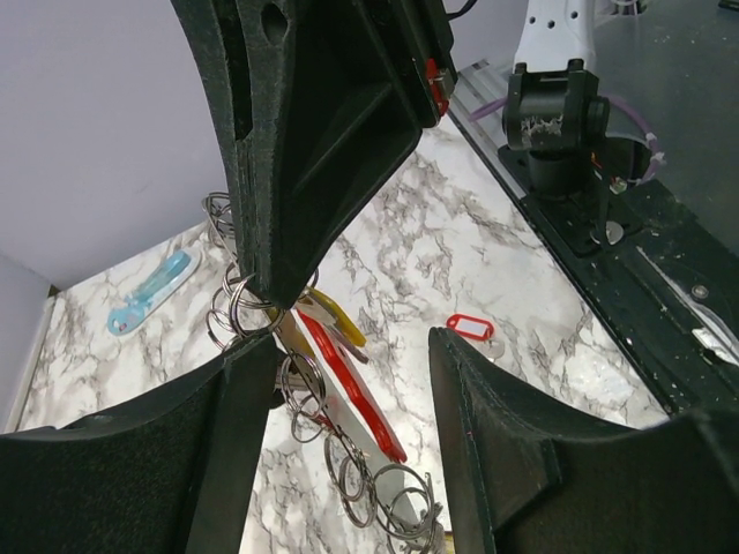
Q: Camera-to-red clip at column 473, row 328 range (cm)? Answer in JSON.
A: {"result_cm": 44.4}
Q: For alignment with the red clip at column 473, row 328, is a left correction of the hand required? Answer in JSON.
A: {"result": false}
